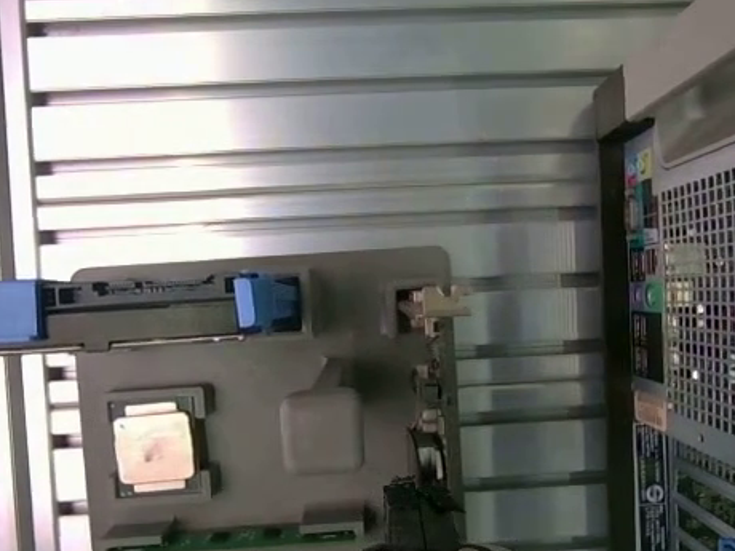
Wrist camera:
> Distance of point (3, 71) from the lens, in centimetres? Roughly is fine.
About 38 cm.
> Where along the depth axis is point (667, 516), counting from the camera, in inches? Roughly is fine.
About 14 in.
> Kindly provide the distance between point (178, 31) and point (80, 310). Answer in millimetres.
About 224 mm.
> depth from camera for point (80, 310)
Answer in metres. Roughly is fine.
About 0.21 m.
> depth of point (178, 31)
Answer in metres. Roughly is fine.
About 0.38 m.
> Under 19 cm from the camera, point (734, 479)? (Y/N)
N.
